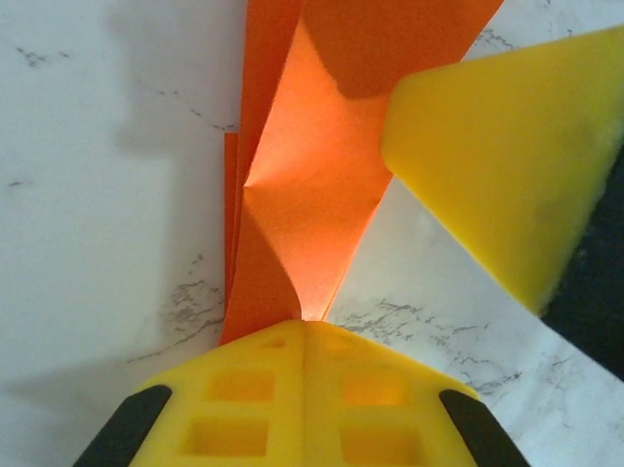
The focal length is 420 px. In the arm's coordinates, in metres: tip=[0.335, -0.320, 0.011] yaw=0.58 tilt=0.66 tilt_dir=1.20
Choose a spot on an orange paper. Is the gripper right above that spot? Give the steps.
Orange paper: at (336, 32)
Spot straight below the gripper: (304, 344)
Offset right in the picture ~ 0.004 m
Offset up in the picture ~ 0.067 m
Picture right, in the arm's axes = (cos(yaw), sin(yaw)) = (cos(0.58), sin(0.58)) = (0.836, 0.548)
Picture up, in the arm's axes = (-sin(yaw), cos(yaw)) = (-0.548, 0.836)
Move = offset right * picture right + offset up * picture up = 0.004 * (0.836, 0.548) + 0.067 * (-0.548, 0.836) = (-0.033, 0.058) m
New position = tip + move = (0.335, -0.320) + (-0.033, 0.058) = (0.302, -0.262) m
Length of the move = sqrt((-0.033)**2 + 0.058**2) = 0.067 m
Lined up (within 0.02 m)? 0.067 >= 0.02, so no
